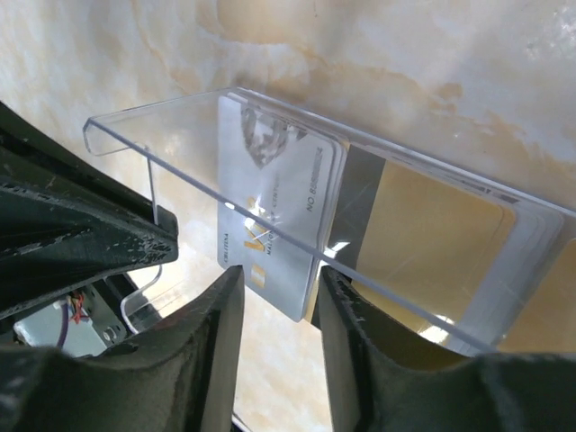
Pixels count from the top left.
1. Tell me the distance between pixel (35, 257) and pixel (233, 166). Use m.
0.077
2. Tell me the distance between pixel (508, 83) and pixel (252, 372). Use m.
0.217
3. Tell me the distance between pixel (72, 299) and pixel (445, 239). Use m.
0.400
